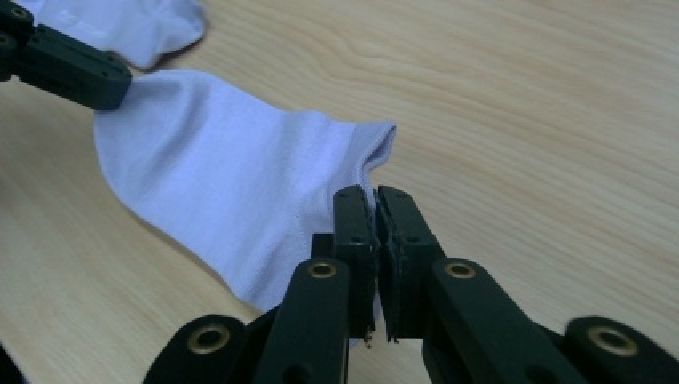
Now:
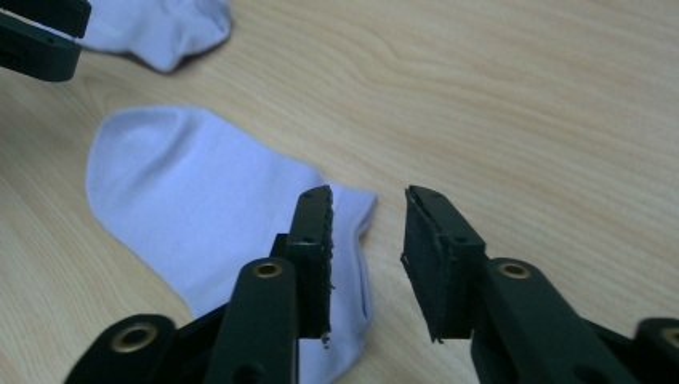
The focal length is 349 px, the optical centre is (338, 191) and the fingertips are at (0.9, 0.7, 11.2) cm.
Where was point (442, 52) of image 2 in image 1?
[395, 48]
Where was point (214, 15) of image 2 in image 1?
[190, 16]
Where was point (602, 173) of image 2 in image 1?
[524, 153]
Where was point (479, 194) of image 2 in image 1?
[418, 172]
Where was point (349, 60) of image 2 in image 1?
[312, 56]
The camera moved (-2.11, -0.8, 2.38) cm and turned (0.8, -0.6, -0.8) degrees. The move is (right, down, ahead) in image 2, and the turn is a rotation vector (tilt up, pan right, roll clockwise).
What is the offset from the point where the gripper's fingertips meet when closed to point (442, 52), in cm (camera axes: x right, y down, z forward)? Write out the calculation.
Match in image 1: (395, 48)
Lens distortion: small
Corrected for the turn = (395, 48) rotated by (-0.8, 0.6, 0.8) degrees = (400, 54)
Disparity in x = 400 - 442 = -42 px
Pixels from centre = 400 - 338 = 62 px
Depth = (focal length * move right - pixels from centre * move ahead) / disparity = (349 * (-2.11) - 62 * 2.38) / (-42) = (-736.39 - 147.56) / (-42) = -883.95 / (-42) = 21.0 cm
Right of the camera = (x - centre x) * depth / focal length = (442 - 338) * 21.0 / 349 = 6.3 cm
Down from the camera = (y - centre y) * depth / focal length = (52 - 191) * 21.0 / 349 = -8.4 cm
From the fingertips = (right, down, depth) - fingertips = (6.3, -8.4, 21.0) - (0.9, 0.7, 11.2) = (5.4, -9.1, 9.8) cm
Between the fingers? no
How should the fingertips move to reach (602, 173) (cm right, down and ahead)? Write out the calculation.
Match in image 1: (524, 153)
Lens distortion: small
Corrected for the turn = (524, 153) rotated by (-0.8, 0.6, 0.8) degrees = (529, 160)
Disparity in x = 529 - 602 = -73 px
Pixels from centre = 529 - 338 = 191 px
Depth = (focal length * move right - pixels from centre * move ahead) / disparity = (349 * (-2.11) - 191 * 2.38) / (-73) = (-736.39 - 454.58) / (-73) = -1190.97 / (-73) = 16.3 cm
Right of the camera ~ 12.5 cm
Down from the camera ~ -0.9 cm
From the fingertips = (right, down, depth) - fingertips = (12.5, -0.9, 16.3) - (0.9, 0.7, 11.2) = (11.6, -1.6, 5.1) cm
Between the fingers? no
